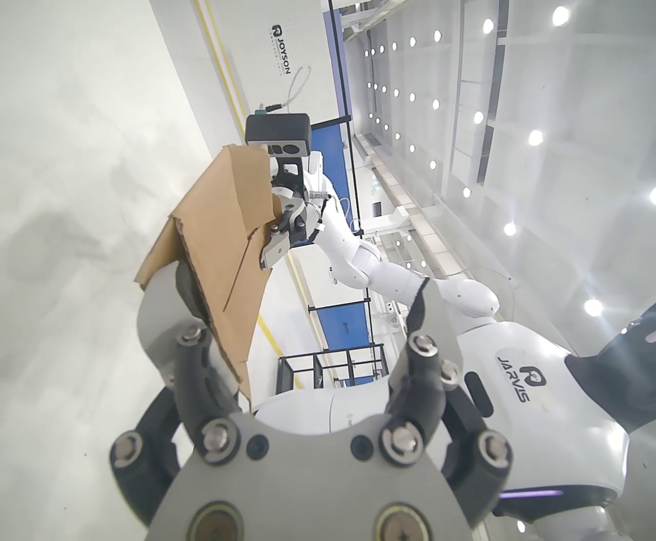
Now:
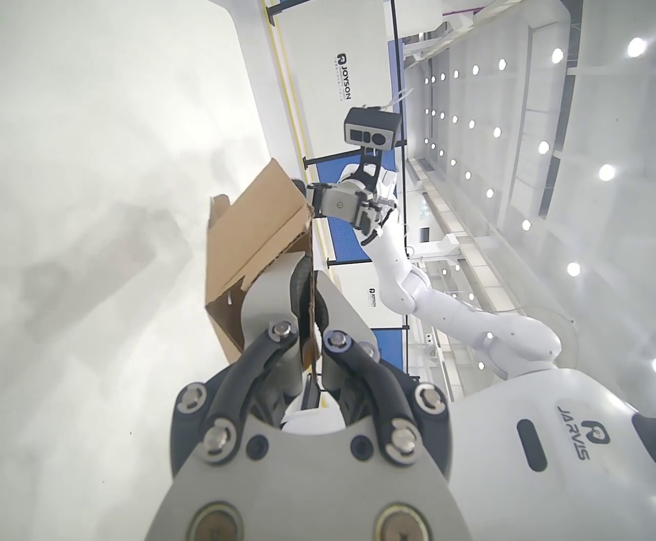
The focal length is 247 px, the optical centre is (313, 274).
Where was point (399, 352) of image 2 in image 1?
[364, 323]
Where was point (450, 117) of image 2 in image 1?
[392, 90]
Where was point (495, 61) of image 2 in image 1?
[431, 32]
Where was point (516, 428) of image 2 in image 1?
[464, 380]
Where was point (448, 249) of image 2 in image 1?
[399, 221]
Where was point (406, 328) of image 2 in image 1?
[367, 300]
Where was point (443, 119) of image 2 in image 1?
[385, 93]
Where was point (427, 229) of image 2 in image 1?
[379, 204]
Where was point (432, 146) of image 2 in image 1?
[377, 121]
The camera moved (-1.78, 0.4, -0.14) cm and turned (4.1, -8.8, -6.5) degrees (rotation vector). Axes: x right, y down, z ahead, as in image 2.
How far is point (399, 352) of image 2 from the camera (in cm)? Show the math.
Match in image 1: (364, 323)
Lens distortion: small
Corrected for the turn = (364, 323) rotated by (-4.1, 8.8, 6.5) degrees = (399, 352)
Parallax in x = 399 - 399 = 0 px, too small to triangulate
Depth by eye ≈ 383.3 cm
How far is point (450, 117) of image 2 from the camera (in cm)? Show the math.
Match in image 1: (392, 90)
Lens distortion: too large to triangulate
Depth by eye ≈ 595.1 cm
